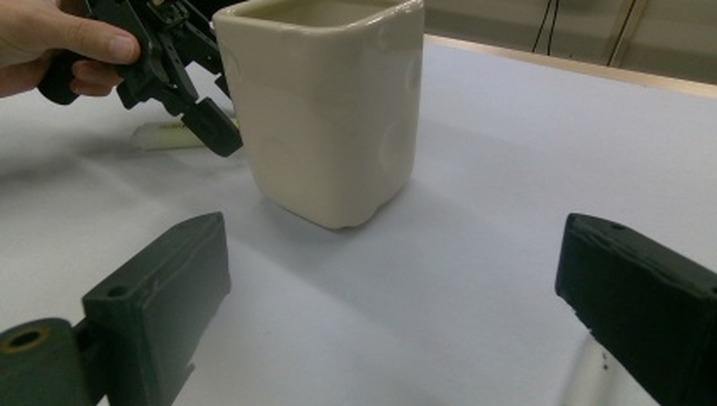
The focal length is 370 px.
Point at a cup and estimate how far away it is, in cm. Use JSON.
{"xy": [322, 56], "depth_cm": 13.9}
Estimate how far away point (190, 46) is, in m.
0.271
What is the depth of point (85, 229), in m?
0.217
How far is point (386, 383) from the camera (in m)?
0.142
